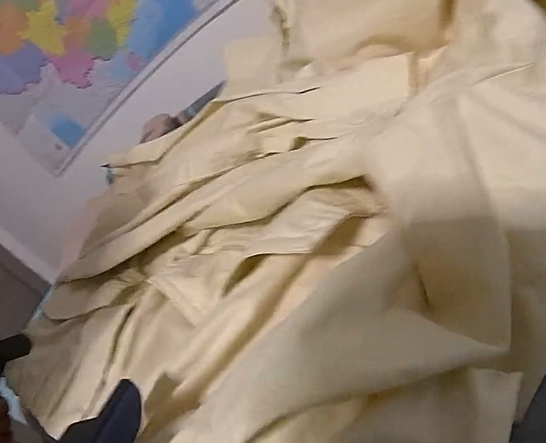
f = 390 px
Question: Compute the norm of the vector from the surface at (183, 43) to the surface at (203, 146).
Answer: Approximately 41.2 centimeters

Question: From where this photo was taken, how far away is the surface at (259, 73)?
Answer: Approximately 41.7 centimeters

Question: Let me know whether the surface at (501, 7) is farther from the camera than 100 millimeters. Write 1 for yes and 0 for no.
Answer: 1

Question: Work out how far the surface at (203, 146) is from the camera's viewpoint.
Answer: Approximately 29.1 centimeters

